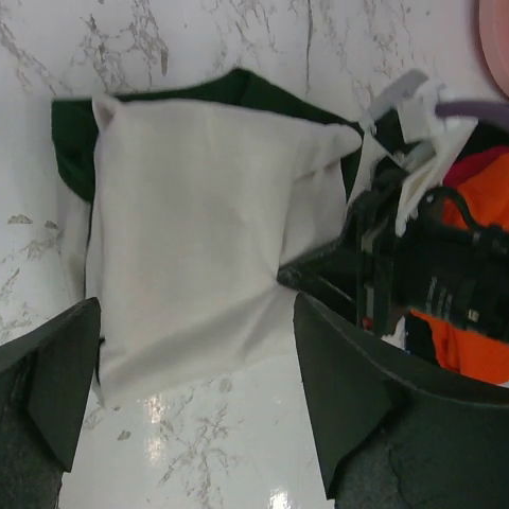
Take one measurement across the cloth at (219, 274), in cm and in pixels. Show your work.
Actual span ≈ 19.4 cm
Edge pixels: (215, 373), (227, 106)
Apparent span = √((227 - 215)² + (373 - 106)²) = 267 px
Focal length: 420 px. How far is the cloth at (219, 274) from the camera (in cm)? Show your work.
Depth = focal length · actual span / apparent span = 420 · 19.4 / 267 = 30.5 cm
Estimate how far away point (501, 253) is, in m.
0.21
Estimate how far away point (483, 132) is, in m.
0.46
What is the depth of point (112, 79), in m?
0.31
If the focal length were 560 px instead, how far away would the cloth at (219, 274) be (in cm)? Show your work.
Depth = focal length · actual span / apparent span = 560 · 19.4 / 267 = 40.7 cm
